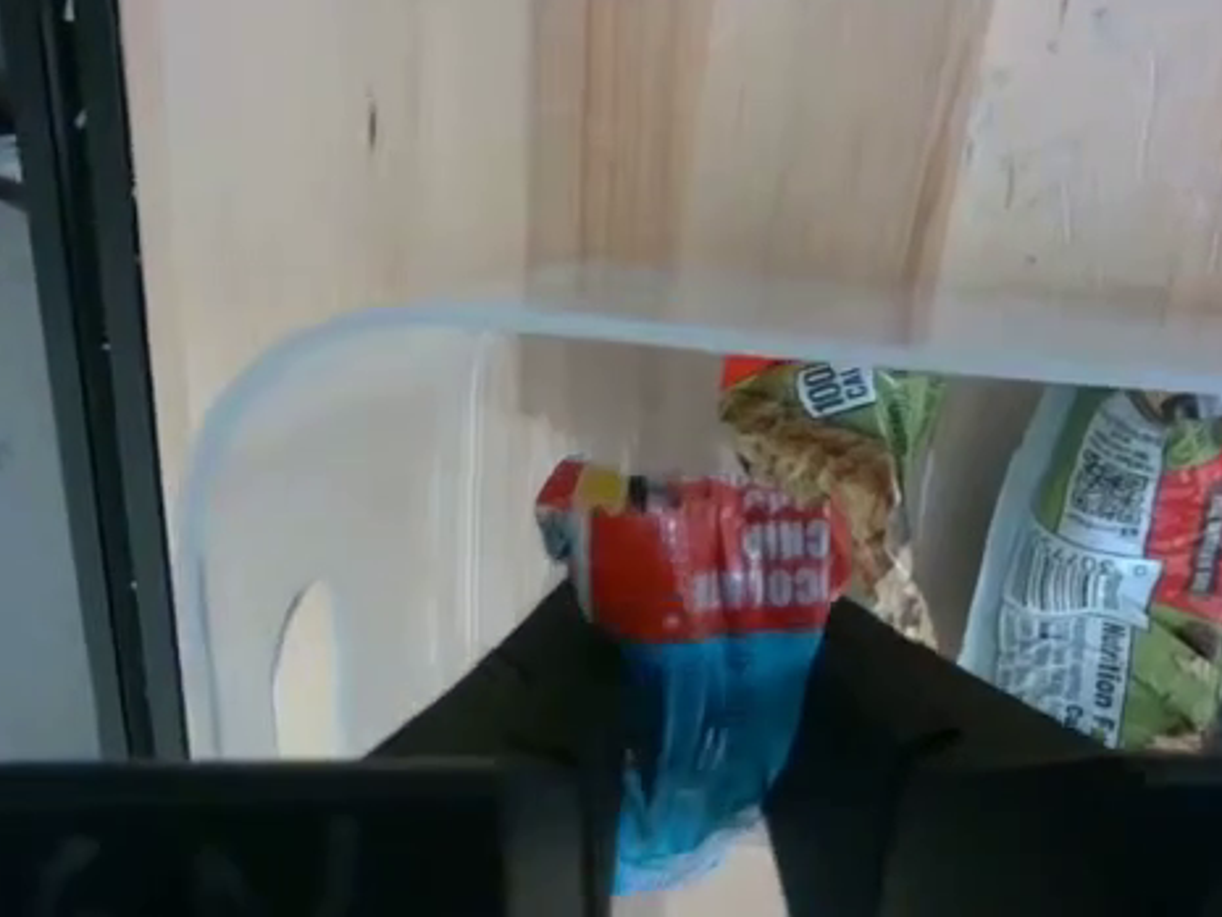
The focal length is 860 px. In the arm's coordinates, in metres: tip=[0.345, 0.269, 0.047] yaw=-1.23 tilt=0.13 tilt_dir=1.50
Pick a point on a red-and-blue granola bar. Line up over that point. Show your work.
Red-and-blue granola bar: pixel (689, 563)
Going straight down, the gripper lands at: (697, 585)
Offset right in the image ≈ -0.001 m
Offset up in the image ≈ 0.018 m
Image right, in the arm's axes = (cos(yaw), sin(yaw)) = (cos(-1.23), sin(-1.23)) = (0.334, -0.942)
Image up, in the arm's axes = (-sin(yaw), cos(yaw)) = (0.942, 0.334)
Move = offset right * image right + offset up * image up = -0.001 * (0.334, -0.942) + 0.018 * (0.942, 0.334) = (0.017, 0.007) m
Target = tip + move = (0.345, 0.269) + (0.017, 0.007) = (0.362, 0.276) m
Length of the move = sqrt(0.017^2 + 0.007^2) = 0.018 m
Already lined up (within 0.02 m)? 0.018 < 0.02, so yes
